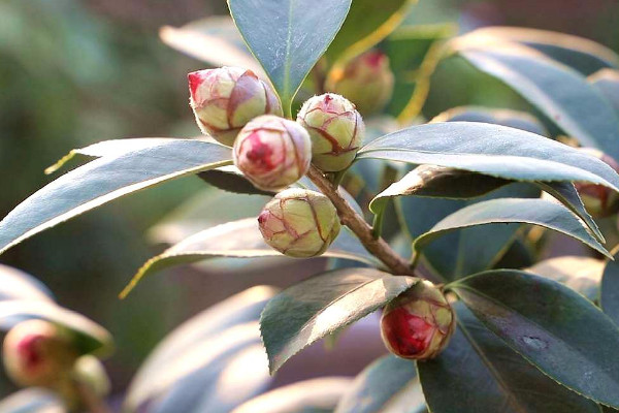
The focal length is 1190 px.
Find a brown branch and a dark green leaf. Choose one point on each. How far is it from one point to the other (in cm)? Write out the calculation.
Brown branch: at (361, 226), depth: about 27.5 cm
Dark green leaf: at (238, 247), depth: about 29.6 cm
Offset across the image: about 3.0 cm
Depth offset = 29.6 - 27.5 = 2.1 cm
Total distance = sqrt(offset across the image^2 + depth offset^2) = sqrt(3.0^2 + 2.1^2) = 3.7 cm
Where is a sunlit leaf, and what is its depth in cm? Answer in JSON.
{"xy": [324, 308], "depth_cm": 26.2}
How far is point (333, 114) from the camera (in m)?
0.250
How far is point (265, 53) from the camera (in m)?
0.268
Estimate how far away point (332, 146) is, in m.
0.251
